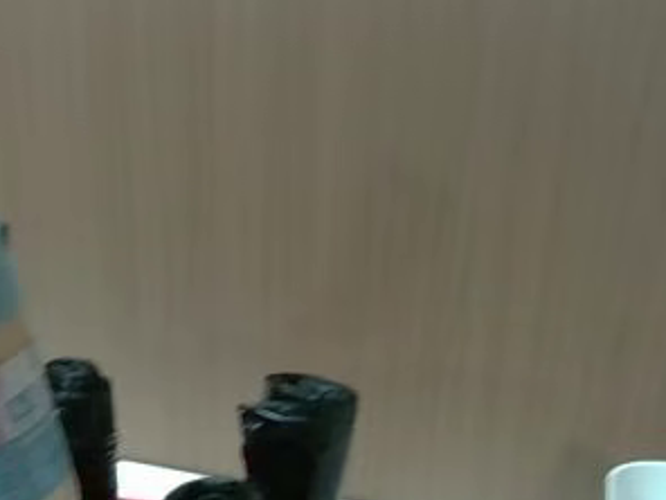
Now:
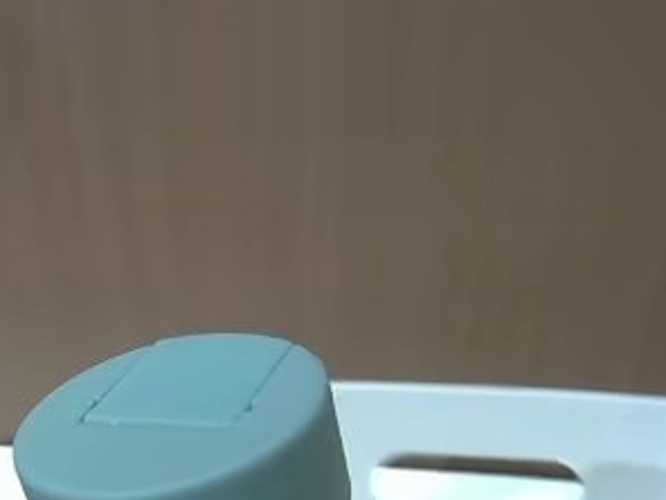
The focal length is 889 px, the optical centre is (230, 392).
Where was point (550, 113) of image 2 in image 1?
out of view
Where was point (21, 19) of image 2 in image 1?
[452, 189]
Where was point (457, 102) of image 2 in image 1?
out of view
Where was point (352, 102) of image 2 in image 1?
out of view
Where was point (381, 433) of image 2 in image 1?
out of view
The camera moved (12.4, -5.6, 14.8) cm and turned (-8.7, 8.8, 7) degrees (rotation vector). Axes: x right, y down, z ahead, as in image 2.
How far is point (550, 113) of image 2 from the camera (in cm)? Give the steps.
Match in image 1: out of view, so can't triangulate
Depth by eye ≈ 37.0 cm
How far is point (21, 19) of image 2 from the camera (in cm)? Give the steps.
Match in image 1: (452, 189)
Lens distortion: small
Corrected for the turn = (452, 189) rotated by (8.7, -8.8, -7) degrees = (283, 29)
Disparity in x = 283 − 21 = 262 px
Pixels from centre = 283 − 230 = 53 px
Depth = (focal length × move right − pixels from centre × move ahead) ÷ disparity = (889 × 12.4 − 53 × 14.8) ÷ 262 = (11023.6 − 784.4) ÷ 262 = 10239.2 ÷ 262 = 39.1 cm
